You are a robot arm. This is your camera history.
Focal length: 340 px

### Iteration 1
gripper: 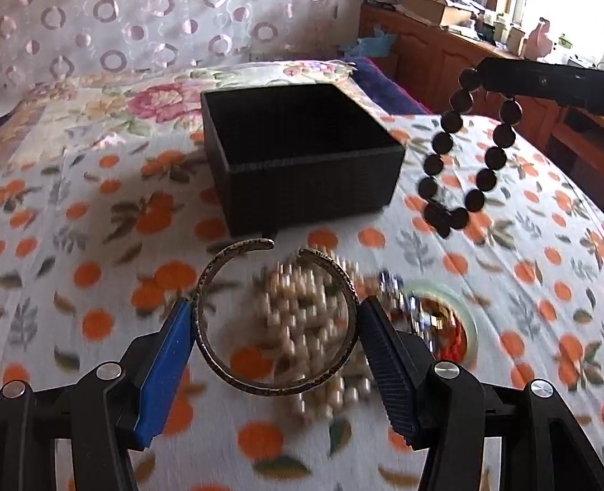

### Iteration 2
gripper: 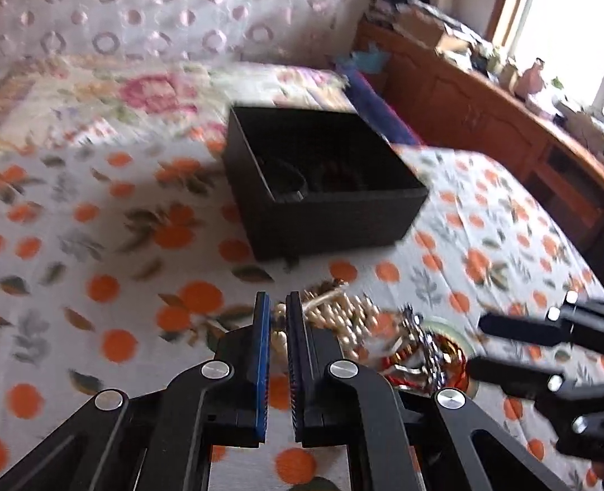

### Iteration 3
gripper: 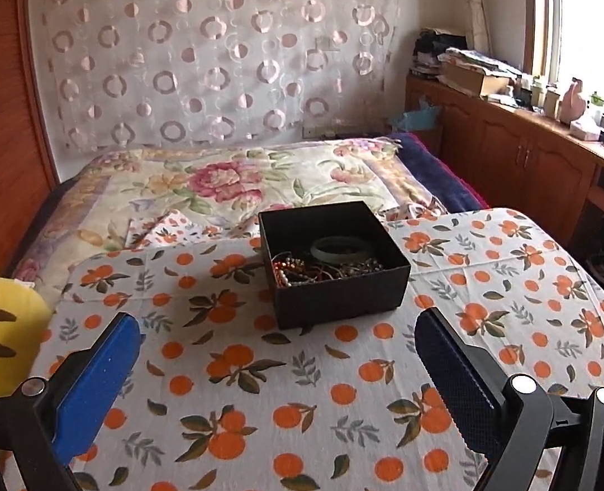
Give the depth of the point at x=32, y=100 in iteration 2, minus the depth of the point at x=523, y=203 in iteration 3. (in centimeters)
-67.7 cm
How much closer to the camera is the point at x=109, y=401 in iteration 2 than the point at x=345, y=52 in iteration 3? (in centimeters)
185.5 cm
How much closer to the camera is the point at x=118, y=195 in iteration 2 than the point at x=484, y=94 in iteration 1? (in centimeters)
103.8 cm
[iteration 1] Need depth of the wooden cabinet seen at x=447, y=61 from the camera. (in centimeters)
Around 142.5 cm
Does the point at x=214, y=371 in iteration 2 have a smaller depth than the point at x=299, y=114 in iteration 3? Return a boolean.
True
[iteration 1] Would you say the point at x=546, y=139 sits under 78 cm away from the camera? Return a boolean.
False
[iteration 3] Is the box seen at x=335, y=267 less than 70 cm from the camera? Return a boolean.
True
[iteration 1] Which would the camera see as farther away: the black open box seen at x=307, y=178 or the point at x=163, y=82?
The point at x=163, y=82
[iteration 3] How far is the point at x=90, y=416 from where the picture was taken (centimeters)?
Around 6.9 cm
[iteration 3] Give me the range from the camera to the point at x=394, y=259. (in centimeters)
Around 34.1 cm
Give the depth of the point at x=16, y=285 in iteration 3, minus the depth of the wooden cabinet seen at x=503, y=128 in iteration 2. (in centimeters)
-80.8 cm
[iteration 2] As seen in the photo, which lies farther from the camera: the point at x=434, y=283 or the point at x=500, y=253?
The point at x=500, y=253
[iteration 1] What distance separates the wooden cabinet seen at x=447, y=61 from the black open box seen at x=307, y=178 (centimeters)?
Around 165.6 cm
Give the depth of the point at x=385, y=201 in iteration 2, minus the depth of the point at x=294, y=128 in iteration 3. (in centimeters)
-193.0 cm
